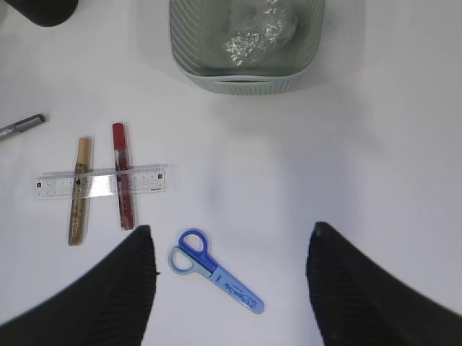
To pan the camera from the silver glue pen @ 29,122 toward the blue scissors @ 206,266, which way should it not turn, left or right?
left
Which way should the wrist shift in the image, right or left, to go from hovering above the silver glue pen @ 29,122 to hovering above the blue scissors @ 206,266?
right
